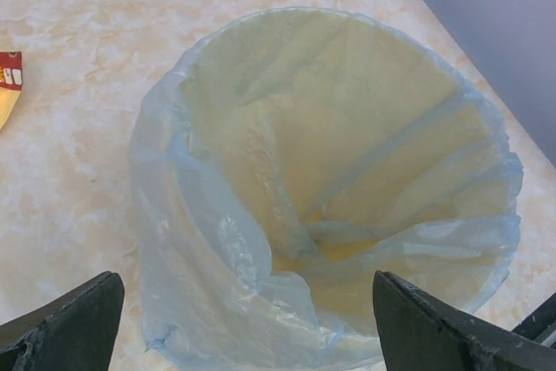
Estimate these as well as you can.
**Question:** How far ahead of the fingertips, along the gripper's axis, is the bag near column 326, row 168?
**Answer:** 9.5 in from the fingertips.

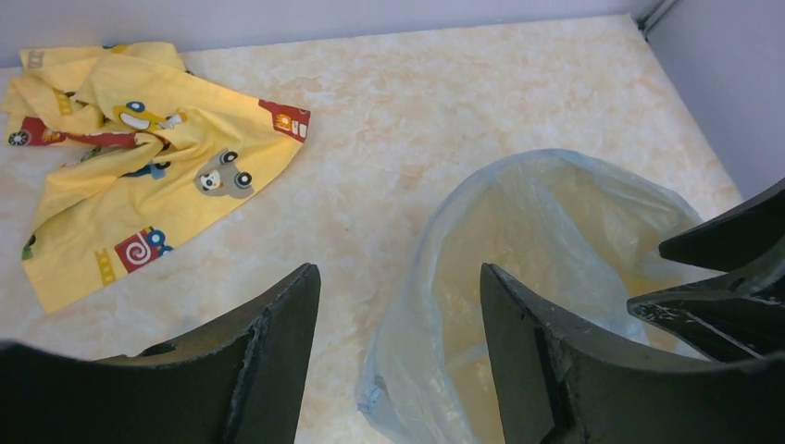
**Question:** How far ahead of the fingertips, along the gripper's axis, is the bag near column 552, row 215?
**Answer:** 4.1 in from the fingertips.

